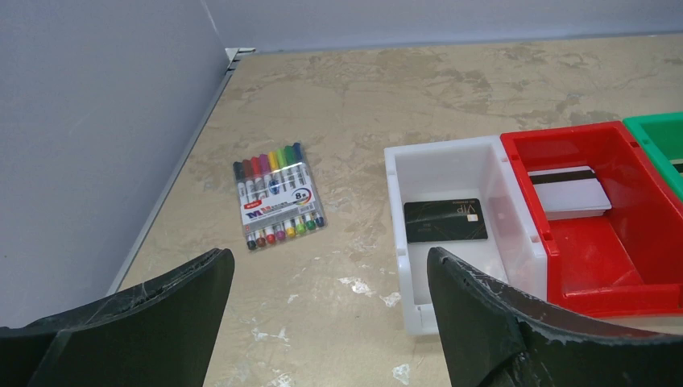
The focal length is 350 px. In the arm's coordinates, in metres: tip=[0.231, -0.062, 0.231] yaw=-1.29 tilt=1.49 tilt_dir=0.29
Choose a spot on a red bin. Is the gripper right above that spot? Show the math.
Red bin: pixel (596, 274)
Spot straight below the gripper: (374, 367)
Offset right in the picture: about 0.222 m
Offset up in the picture: about 0.074 m
Picture right, in the arm's axes = (cos(yaw), sin(yaw)) = (cos(-1.29), sin(-1.29)) = (0.277, -0.961)
Picture up, in the arm's axes = (-sin(yaw), cos(yaw)) = (0.961, 0.277)
Move = offset right * picture right + offset up * picture up = 0.222 * (0.277, -0.961) + 0.074 * (0.961, 0.277) = (0.133, -0.193) m
New position = tip + move = (0.231, -0.062) + (0.133, -0.193) = (0.364, -0.255) m
Distance to move = sqrt(0.133^2 + (-0.193)^2) = 0.234 m
Lined up (within 0.02 m)? 0.234 >= 0.02, so no
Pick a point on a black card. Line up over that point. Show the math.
Black card: pixel (445, 219)
Spot straight below the gripper: (374, 367)
Offset right in the picture: about 0.090 m
Offset up in the picture: about 0.149 m
Picture right, in the arm's axes = (cos(yaw), sin(yaw)) = (cos(-1.29), sin(-1.29)) = (0.277, -0.961)
Picture up, in the arm's axes = (-sin(yaw), cos(yaw)) = (0.961, 0.277)
Move = offset right * picture right + offset up * picture up = 0.090 * (0.277, -0.961) + 0.149 * (0.961, 0.277) = (0.168, -0.045) m
New position = tip + move = (0.231, -0.062) + (0.168, -0.045) = (0.399, -0.107) m
Distance to move = sqrt(0.168^2 + (-0.045)^2) = 0.174 m
Lined up before the move (within 0.02 m)? 0.174 >= 0.02, so no
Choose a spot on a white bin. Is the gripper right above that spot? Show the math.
White bin: pixel (395, 185)
Spot straight below the gripper: (374, 367)
Offset right in the picture: about 0.036 m
Offset up in the picture: about 0.146 m
Picture right, in the arm's axes = (cos(yaw), sin(yaw)) = (cos(-1.29), sin(-1.29)) = (0.277, -0.961)
Picture up, in the arm's axes = (-sin(yaw), cos(yaw)) = (0.961, 0.277)
Move = offset right * picture right + offset up * picture up = 0.036 * (0.277, -0.961) + 0.146 * (0.961, 0.277) = (0.150, 0.006) m
New position = tip + move = (0.231, -0.062) + (0.150, 0.006) = (0.381, -0.056) m
Distance to move = sqrt(0.150^2 + 0.006^2) = 0.150 m
Lined up (within 0.02 m)? 0.150 >= 0.02, so no
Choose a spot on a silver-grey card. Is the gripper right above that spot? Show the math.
Silver-grey card: pixel (569, 194)
Spot straight below the gripper: (374, 367)
Offset right in the picture: about 0.220 m
Offset up in the picture: about 0.157 m
Picture right, in the arm's axes = (cos(yaw), sin(yaw)) = (cos(-1.29), sin(-1.29)) = (0.277, -0.961)
Picture up, in the arm's axes = (-sin(yaw), cos(yaw)) = (0.961, 0.277)
Move = offset right * picture right + offset up * picture up = 0.220 * (0.277, -0.961) + 0.157 * (0.961, 0.277) = (0.212, -0.168) m
New position = tip + move = (0.231, -0.062) + (0.212, -0.168) = (0.443, -0.230) m
Distance to move = sqrt(0.212^2 + (-0.168)^2) = 0.270 m
Lined up (within 0.02 m)? 0.270 >= 0.02, so no
